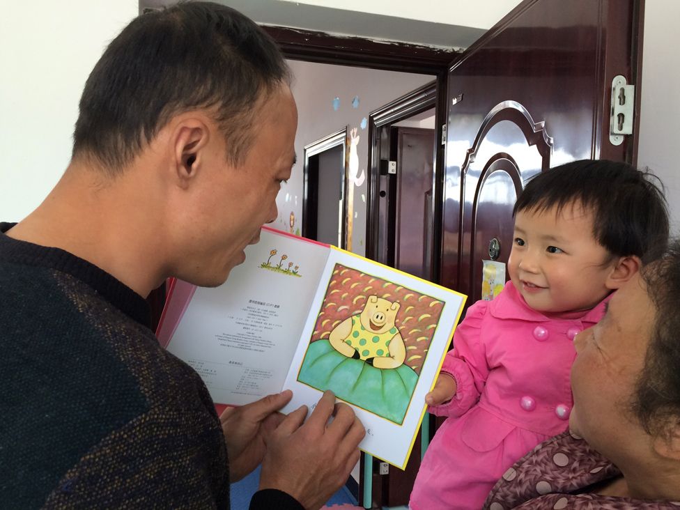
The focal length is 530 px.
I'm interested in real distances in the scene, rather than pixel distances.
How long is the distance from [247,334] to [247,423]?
0.50 ft

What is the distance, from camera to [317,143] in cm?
436

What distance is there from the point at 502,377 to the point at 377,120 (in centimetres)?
226

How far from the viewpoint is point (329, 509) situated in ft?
9.09

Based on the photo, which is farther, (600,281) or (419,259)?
(419,259)

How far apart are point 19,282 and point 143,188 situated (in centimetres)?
17

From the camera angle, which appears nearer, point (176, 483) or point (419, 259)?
point (176, 483)

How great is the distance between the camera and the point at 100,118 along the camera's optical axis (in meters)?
0.61

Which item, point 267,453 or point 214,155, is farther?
point 267,453

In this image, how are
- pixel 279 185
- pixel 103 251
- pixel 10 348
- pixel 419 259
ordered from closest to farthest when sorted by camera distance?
pixel 10 348, pixel 103 251, pixel 279 185, pixel 419 259

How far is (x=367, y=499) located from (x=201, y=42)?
2.63m

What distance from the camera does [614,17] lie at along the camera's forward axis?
1210mm

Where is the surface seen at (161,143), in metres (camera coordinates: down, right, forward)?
(-0.12, -0.20, 0.59)

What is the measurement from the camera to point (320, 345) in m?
0.91

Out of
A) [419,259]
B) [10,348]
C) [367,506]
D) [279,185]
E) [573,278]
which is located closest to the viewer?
[10,348]

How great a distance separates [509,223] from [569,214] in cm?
58

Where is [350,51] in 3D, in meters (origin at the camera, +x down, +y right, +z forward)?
(-0.74, 0.04, 1.92)

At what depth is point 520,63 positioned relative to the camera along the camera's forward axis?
61.9 inches

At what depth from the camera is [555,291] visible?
1.07 m

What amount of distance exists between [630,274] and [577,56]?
0.59m

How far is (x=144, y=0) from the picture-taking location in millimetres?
1696

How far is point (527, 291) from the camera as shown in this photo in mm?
1109

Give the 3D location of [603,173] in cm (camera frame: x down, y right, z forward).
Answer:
(-17, 53, 106)
